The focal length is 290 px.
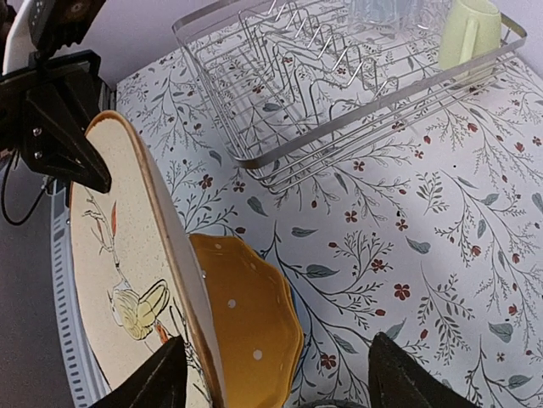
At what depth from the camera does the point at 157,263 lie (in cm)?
11.9

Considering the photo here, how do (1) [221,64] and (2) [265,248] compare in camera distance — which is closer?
(2) [265,248]

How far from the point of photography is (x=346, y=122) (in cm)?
21.8

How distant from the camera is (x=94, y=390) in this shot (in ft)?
0.849

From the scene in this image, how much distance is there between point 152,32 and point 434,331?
0.689 metres

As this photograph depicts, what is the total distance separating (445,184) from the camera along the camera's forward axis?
284 millimetres

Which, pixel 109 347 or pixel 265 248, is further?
pixel 265 248

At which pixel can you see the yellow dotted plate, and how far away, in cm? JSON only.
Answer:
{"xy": [246, 314], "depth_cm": 22.5}

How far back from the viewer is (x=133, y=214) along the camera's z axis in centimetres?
13.1

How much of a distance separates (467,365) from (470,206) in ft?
0.547

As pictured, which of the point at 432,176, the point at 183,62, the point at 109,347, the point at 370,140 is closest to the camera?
the point at 109,347

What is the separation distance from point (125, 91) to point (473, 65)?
1.867ft

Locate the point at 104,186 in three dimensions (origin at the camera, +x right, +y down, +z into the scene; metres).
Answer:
(-0.099, -0.009, 0.152)

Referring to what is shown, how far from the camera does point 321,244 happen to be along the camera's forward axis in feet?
0.946

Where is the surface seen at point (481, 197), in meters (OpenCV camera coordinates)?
(0.234, -0.005, 0.267)

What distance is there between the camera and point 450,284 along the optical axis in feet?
0.789

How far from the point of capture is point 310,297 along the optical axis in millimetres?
268

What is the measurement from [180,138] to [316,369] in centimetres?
34.1
